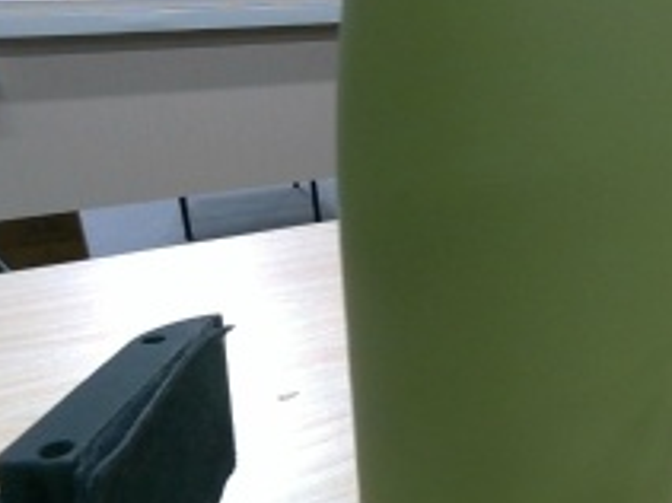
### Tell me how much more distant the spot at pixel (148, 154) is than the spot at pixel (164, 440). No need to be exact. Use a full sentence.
The difference in camera distance, the spot at pixel (148, 154) minus the spot at pixel (164, 440), is 150 centimeters.

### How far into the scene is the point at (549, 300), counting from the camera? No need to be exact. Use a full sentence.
From the look of it, the point at (549, 300) is 10 centimeters from the camera.

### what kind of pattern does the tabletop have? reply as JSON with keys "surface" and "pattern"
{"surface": "tabletop", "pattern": "light wood grain"}

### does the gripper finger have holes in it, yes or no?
Yes, there are round holes along its top edge.

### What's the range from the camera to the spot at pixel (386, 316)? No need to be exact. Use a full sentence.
The z-distance from the camera to the spot at pixel (386, 316) is 11 centimeters.

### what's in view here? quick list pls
A big smooth green object, a dark gripper finger, a pale tabletop and a grey panel behind it.

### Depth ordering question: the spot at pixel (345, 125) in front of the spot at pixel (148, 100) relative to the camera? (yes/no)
yes

